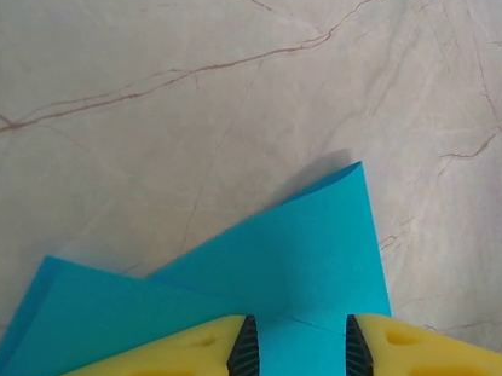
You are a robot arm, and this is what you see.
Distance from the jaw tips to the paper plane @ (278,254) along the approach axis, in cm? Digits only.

0.9

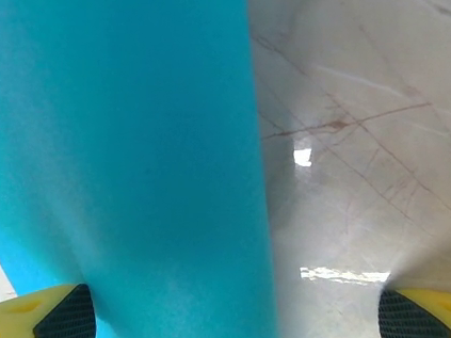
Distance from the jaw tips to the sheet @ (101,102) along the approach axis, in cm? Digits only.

0.5

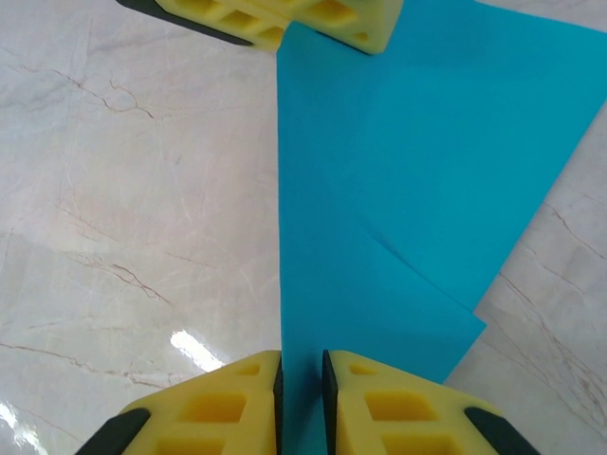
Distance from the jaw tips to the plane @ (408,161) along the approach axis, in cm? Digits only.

5.1

